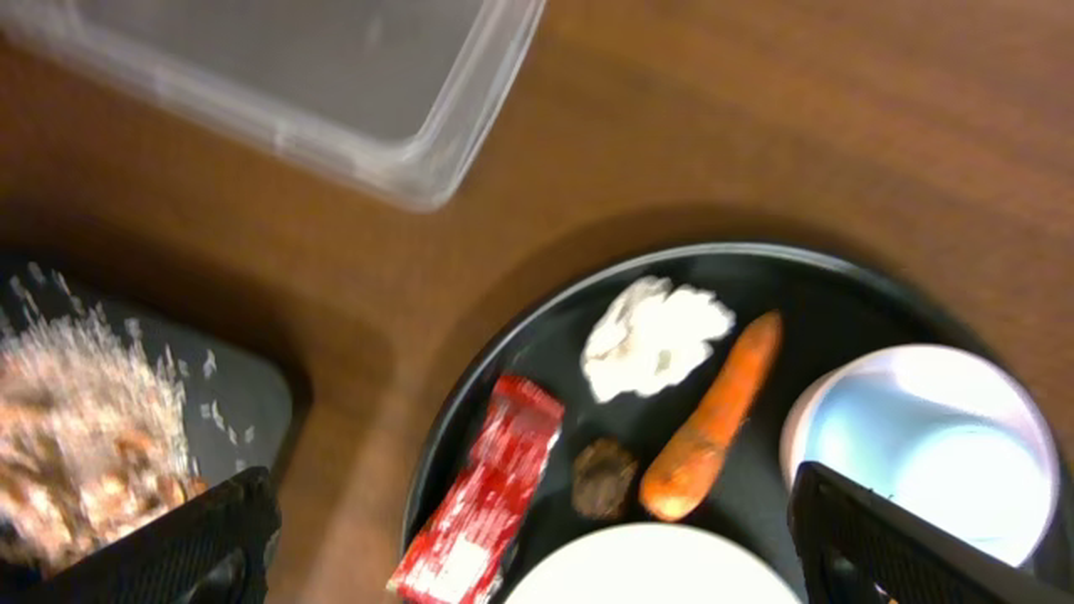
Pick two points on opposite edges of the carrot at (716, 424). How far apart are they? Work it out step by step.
Actual size ≈ 12.4 cm
Edges: (655, 513), (781, 332)
Size in the image = √((781 − 655)² + (513 − 332)²) = 221 px
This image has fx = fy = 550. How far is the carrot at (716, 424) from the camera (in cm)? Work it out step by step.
Depth = focal length × actual size ÷ size in the image = 550 × 12.4 ÷ 221 = 30.9 cm
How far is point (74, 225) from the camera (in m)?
0.344
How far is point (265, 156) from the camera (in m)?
0.343
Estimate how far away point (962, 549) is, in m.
0.064
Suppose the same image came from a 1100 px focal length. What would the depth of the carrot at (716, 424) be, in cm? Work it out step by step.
Depth = focal length × actual size ÷ size in the image = 1100 × 12.4 ÷ 221 = 61.7 cm
